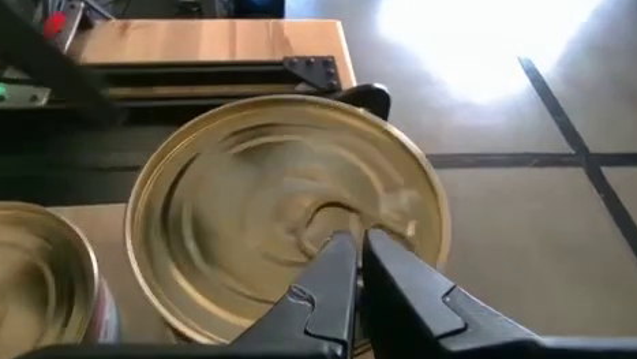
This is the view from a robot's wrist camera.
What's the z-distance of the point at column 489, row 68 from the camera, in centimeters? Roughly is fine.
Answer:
200 centimeters
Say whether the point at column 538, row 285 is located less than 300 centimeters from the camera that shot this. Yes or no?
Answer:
yes
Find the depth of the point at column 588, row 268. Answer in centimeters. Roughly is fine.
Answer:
135 centimeters
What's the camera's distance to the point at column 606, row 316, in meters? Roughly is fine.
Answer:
1.25 meters
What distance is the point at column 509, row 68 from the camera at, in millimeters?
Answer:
2009 millimeters
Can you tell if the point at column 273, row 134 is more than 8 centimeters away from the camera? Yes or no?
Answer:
yes
